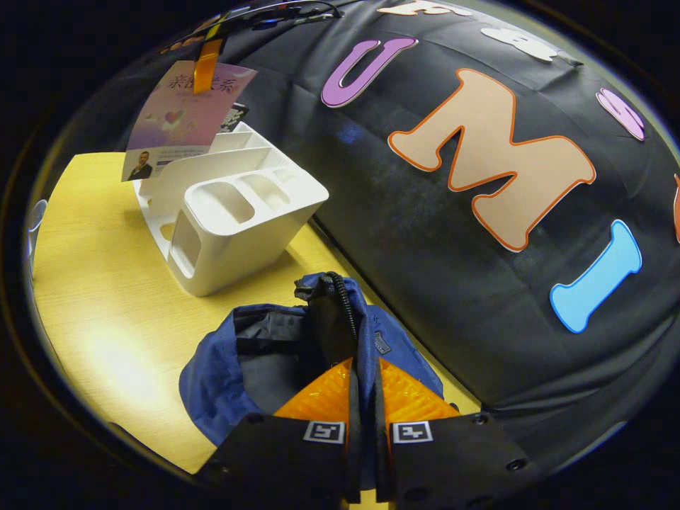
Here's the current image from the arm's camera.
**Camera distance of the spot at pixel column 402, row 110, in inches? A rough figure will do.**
14 inches

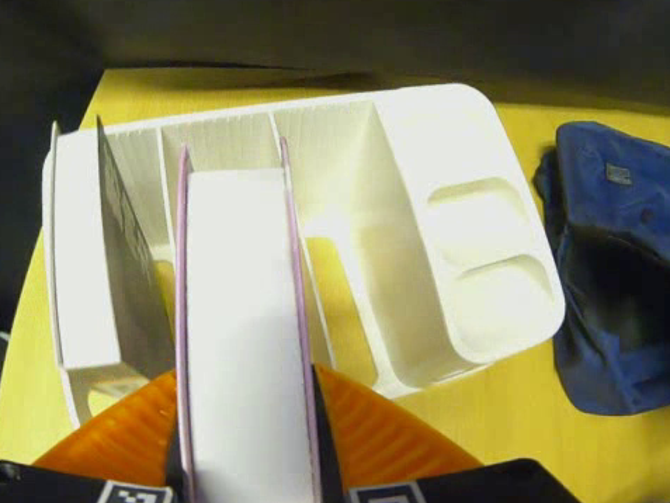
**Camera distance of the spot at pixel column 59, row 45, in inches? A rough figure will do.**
16 inches

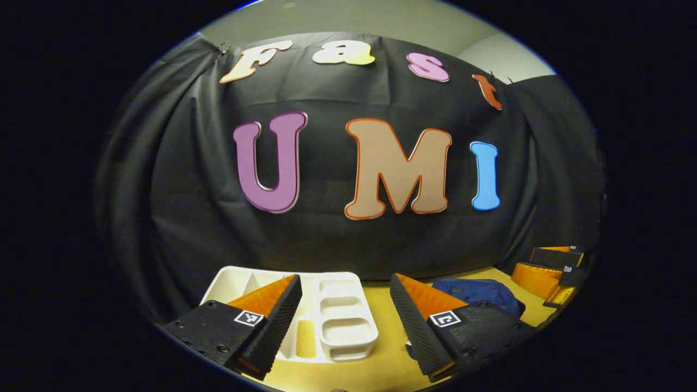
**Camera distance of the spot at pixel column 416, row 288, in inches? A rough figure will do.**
4 inches

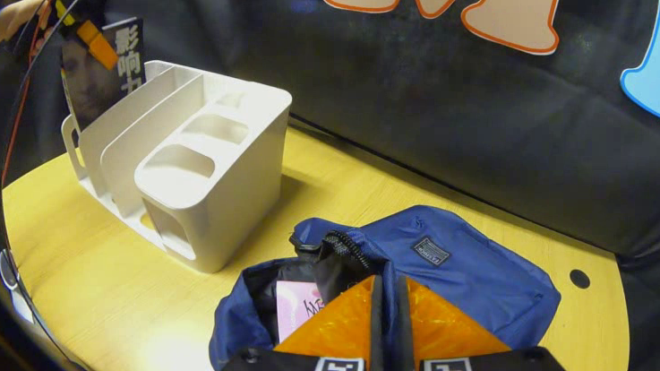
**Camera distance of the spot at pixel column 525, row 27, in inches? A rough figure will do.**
10 inches

